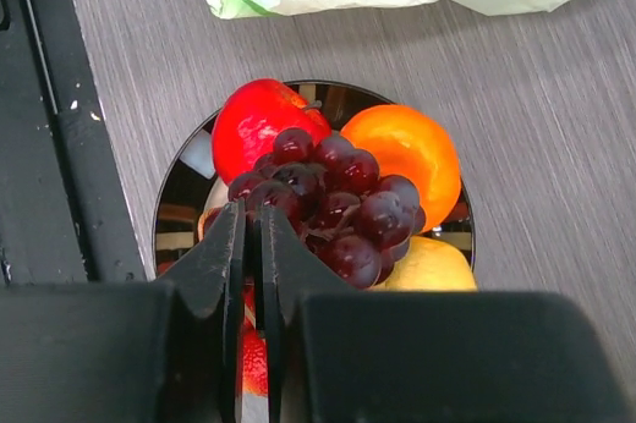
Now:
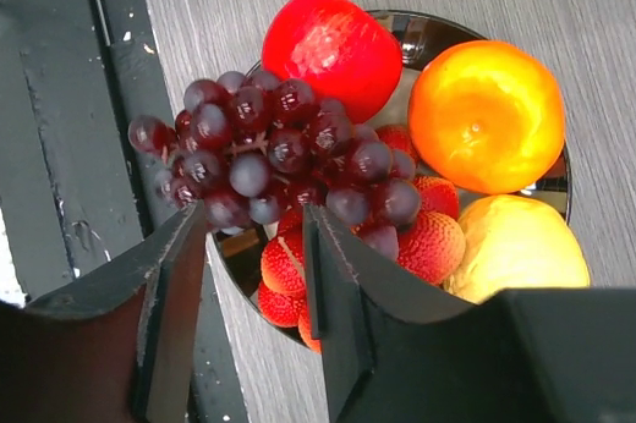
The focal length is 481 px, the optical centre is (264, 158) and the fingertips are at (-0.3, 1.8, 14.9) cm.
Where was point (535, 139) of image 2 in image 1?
[435, 187]
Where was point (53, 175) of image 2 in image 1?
[0, 240]
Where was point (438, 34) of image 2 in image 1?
[354, 100]
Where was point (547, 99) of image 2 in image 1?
[442, 153]
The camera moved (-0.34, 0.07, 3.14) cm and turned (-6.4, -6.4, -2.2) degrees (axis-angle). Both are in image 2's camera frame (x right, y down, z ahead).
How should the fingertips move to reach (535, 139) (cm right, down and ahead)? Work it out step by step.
Match in image 1: (435, 187)
Lens distortion: small
Corrected for the turn = (435, 187) rotated by (6.4, 6.4, 2.2) degrees = (498, 141)
Parallax in x = 498 − 535 = -37 px
Pixels from centre = 498 − 264 = 234 px
Depth = (focal length × move right − pixels from centre × move ahead) / parallax = (481 × (-0.34) − 234 × 3.14) / (-37) = (-163.54 − 734.76) / (-37) = -898.3 / (-37) = 24.3 cm
Right of the camera = (x − centre x) × depth / focal length = (535 − 264) × 24.3 / 481 = 13.7 cm
Down from the camera = (y − centre y) × depth / focal length = (139 − 158) × 24.3 / 481 = -1.0 cm
From the fingertips = (right, down, depth) − fingertips = (13.7, -1.0, 24.3) − (-0.3, 1.8, 14.9) = (14.0, -2.8, 9.4) cm
Between the fingers? no
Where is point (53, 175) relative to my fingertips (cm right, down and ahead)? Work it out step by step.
Match in image 1: (0, 240)
Lens distortion: small, but the point shifts too little to triangulate reliably
Depth by eye ≈ 35.4 cm
Right of the camera ≈ -15.7 cm
Down from the camera ≈ 1.3 cm
From the fingertips = (right, down, depth) − fingertips = (-15.7, 1.3, 35.4) − (-0.3, 1.8, 14.9) = (-15.4, -0.5, 20.5) cm
Between the fingers? no
